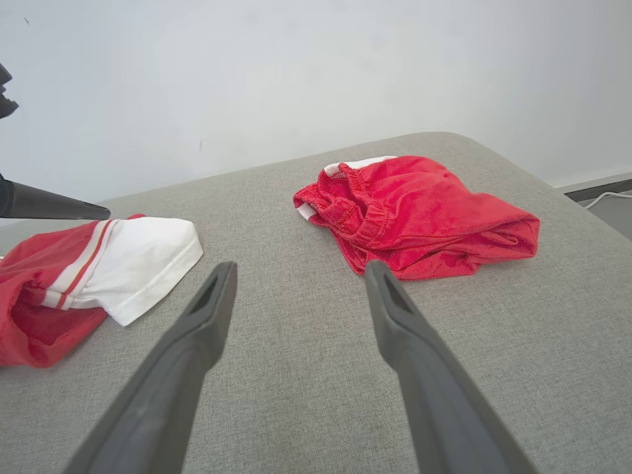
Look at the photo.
Versus the fabric near (588, 341), is the red garment near (404, 218) further right or further left in the image?
Answer: left
Does the width of the red garment near (404, 218) fall short of 100 mm?
Answer: no
